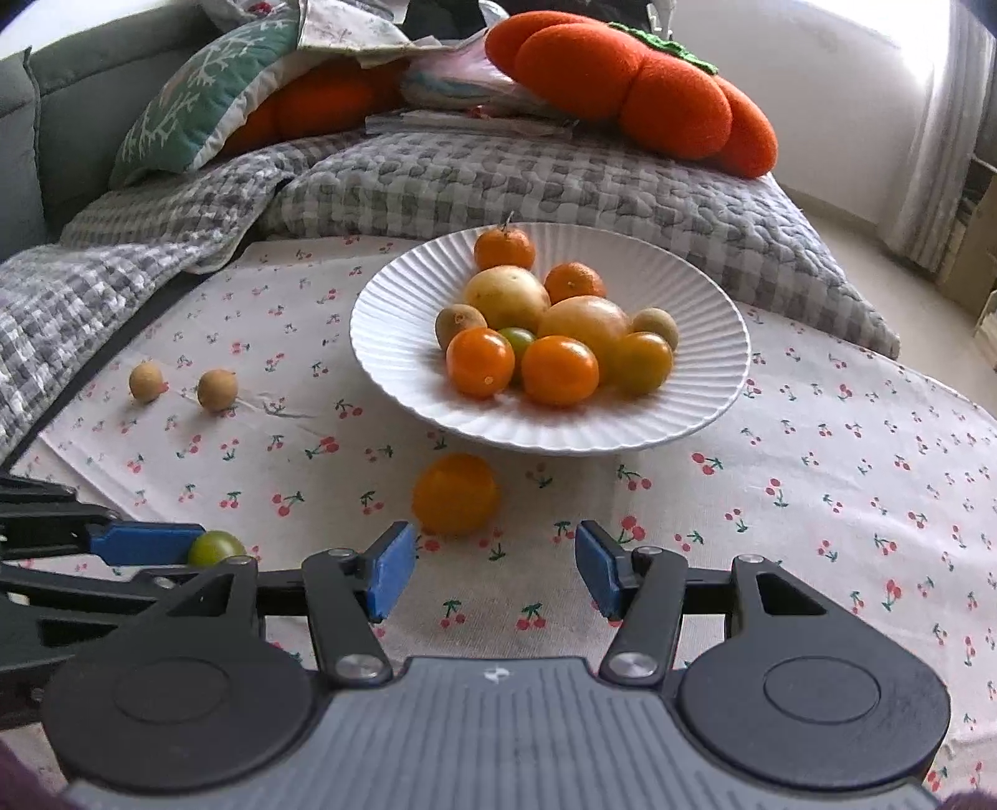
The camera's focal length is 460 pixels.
Tell me the width of the loose orange fruit in the real world. Give it in centimetres. Round it. Just the number. 4
What depth would a depth sensor at the camera report for the green pillow, in centimetres? Round it. Just the number. 36
In this image, which is closer: the loose orange fruit or the white ribbed plate? loose orange fruit
